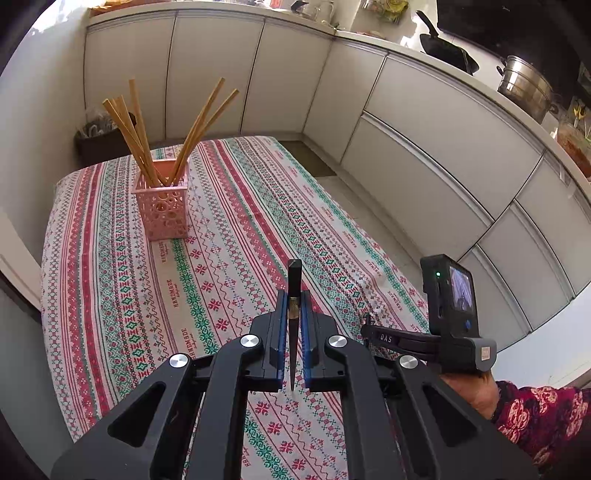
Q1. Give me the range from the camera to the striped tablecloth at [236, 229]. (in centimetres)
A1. 35.9 cm.

